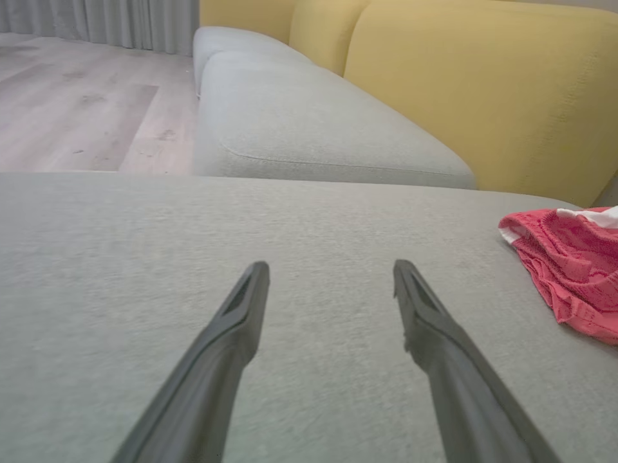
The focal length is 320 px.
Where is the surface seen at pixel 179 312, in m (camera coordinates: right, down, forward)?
(-0.069, 0.044, 0.172)

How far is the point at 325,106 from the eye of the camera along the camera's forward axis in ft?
2.323

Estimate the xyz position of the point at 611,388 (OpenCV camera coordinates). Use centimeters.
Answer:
(19.0, 9.9, 17.3)

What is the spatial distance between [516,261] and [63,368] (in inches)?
12.88

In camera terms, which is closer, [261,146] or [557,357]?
[557,357]

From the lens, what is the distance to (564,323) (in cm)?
21.1

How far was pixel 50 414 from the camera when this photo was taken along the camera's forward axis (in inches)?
4.84

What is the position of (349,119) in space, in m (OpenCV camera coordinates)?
(0.085, -0.234, 0.663)

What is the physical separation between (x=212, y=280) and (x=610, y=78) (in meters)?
0.754

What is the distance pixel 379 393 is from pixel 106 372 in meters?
0.126

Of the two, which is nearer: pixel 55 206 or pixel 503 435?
pixel 503 435

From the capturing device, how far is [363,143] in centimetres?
59.2

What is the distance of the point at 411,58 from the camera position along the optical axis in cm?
98.0

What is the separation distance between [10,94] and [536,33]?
2.047m

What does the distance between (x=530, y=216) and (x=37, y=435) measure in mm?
361

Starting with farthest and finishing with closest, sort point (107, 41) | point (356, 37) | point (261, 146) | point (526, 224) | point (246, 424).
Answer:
point (107, 41) > point (356, 37) > point (261, 146) > point (526, 224) > point (246, 424)

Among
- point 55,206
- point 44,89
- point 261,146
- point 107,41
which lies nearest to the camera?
point 55,206

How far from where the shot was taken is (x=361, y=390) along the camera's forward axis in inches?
5.87

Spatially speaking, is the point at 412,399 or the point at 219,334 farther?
the point at 412,399

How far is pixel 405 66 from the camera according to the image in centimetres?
101.2

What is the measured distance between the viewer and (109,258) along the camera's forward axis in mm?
198

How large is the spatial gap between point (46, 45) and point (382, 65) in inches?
108.39

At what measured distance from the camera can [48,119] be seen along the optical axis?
1.319 meters
